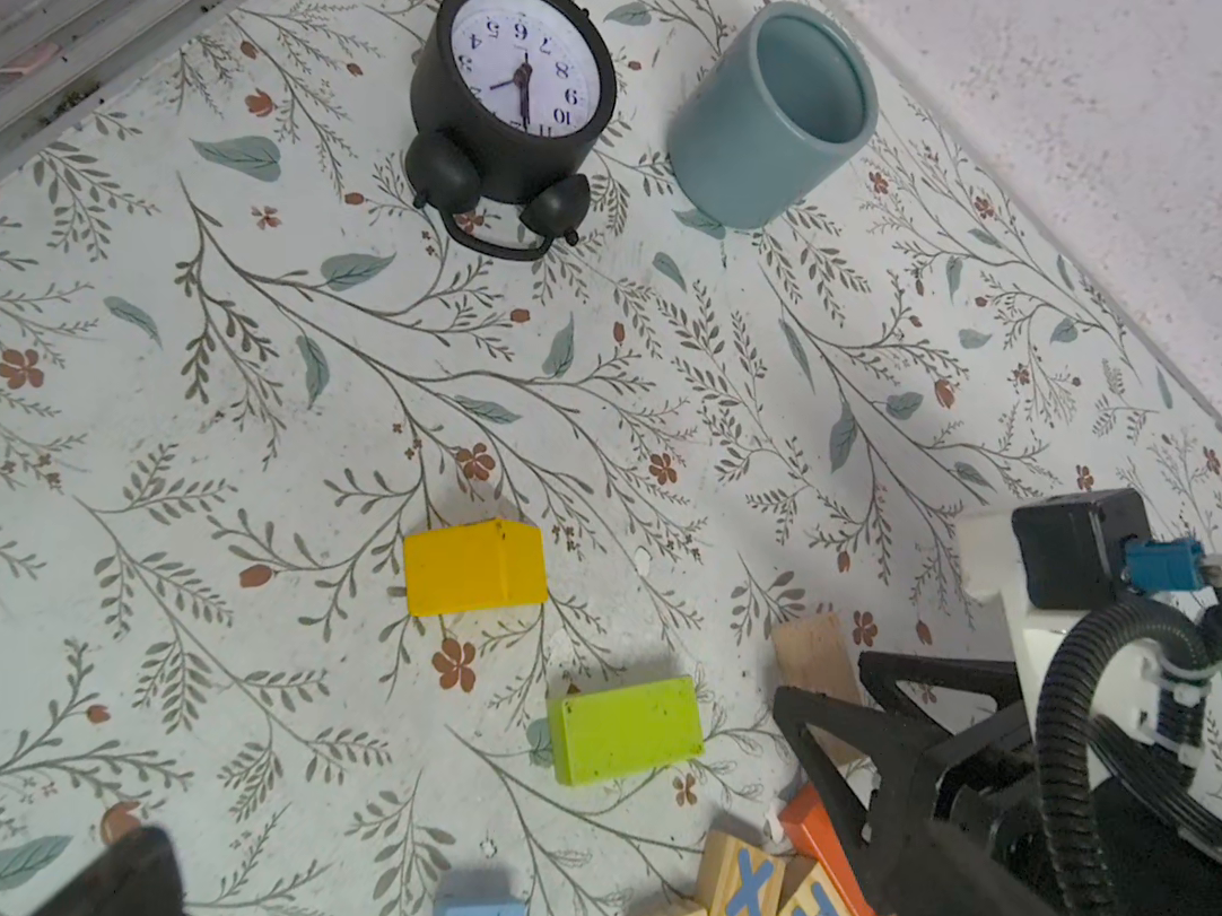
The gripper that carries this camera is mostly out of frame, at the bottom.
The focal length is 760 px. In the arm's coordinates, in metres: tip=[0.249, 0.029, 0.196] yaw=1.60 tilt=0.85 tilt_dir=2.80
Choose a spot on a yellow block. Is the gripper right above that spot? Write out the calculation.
Yellow block: pixel (471, 567)
Going straight down, the gripper lands at: (329, 763)
Offset right in the picture ≈ 0.044 m
Offset up in the picture ≈ 0.063 m
Picture right, in the arm's axes = (cos(yaw), sin(yaw)) = (cos(1.60), sin(1.60)) = (-0.029, 1.000)
Picture up, in the arm's axes = (-sin(yaw), cos(yaw)) = (-1.000, -0.029)
Move = offset right × picture right + offset up × picture up = 0.044 × (-0.029, 1.000) + 0.063 × (-1.000, -0.029) = (-0.064, 0.042) m
New position = tip + move = (0.249, 0.029) + (-0.064, 0.042) = (0.185, 0.071) m
Length of the move = √((-0.064)² + 0.042²) = 0.077 m
Lined up (within 0.02 m)? 0.077 ≥ 0.02, so no
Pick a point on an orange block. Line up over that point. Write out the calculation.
Orange block: pixel (803, 817)
Going straight down, the gripper lands at: (329, 763)
Offset right in the picture ≈ 0.194 m
Offset up in the picture ≈ -0.027 m
Picture right, in the arm's axes = (cos(yaw), sin(yaw)) = (cos(1.60), sin(1.60)) = (-0.029, 1.000)
Picture up, in the arm's axes = (-sin(yaw), cos(yaw)) = (-1.000, -0.029)
Move = offset right × picture right + offset up × picture up = 0.194 × (-0.029, 1.000) + (-0.027) × (-1.000, -0.029) = (0.021, 0.195) m
New position = tip + move = (0.249, 0.029) + (0.021, 0.195) = (0.270, 0.224) m
Length of the move = √(0.021² + 0.195²) = 0.196 m
Lined up already (within 0.02 m)? 0.196 ≥ 0.02, so no
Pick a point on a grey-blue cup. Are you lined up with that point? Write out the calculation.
Grey-blue cup: pixel (750, 153)
Going straight down, the gripper lands at: (329, 763)
Offset right in the picture ≈ 0.167 m
Offset up in the picture ≈ 0.247 m
Picture right, in the arm's axes = (cos(yaw), sin(yaw)) = (cos(1.60), sin(1.60)) = (-0.029, 1.000)
Picture up, in the arm's axes = (-sin(yaw), cos(yaw)) = (-1.000, -0.029)
Move = offset right × picture right + offset up × picture up = 0.167 × (-0.029, 1.000) + 0.247 × (-1.000, -0.029) = (-0.252, 0.160) m
New position = tip + move = (0.249, 0.029) + (-0.252, 0.160) = (-0.003, 0.189) m
Length of the move = √((-0.252)² + 0.160²) = 0.299 m
Lined up (within 0.02 m)? 0.299 ≥ 0.02, so no
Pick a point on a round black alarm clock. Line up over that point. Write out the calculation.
Round black alarm clock: pixel (516, 87)
Going straight down, the gripper lands at: (329, 763)
Offset right in the picture ≈ 0.057 m
Offset up in the picture ≈ 0.261 m
Picture right, in the arm's axes = (cos(yaw), sin(yaw)) = (cos(1.60), sin(1.60)) = (-0.029, 1.000)
Picture up, in the arm's axes = (-sin(yaw), cos(yaw)) = (-1.000, -0.029)
Move = offset right × picture right + offset up × picture up = 0.057 × (-0.029, 1.000) + 0.261 × (-1.000, -0.029) = (-0.263, 0.049) m
New position = tip + move = (0.249, 0.029) + (-0.263, 0.049) = (-0.014, 0.078) m
Length of the move = √((-0.263)² + 0.049²) = 0.268 m
Lined up already (within 0.02 m)? 0.268 ≥ 0.02, so no
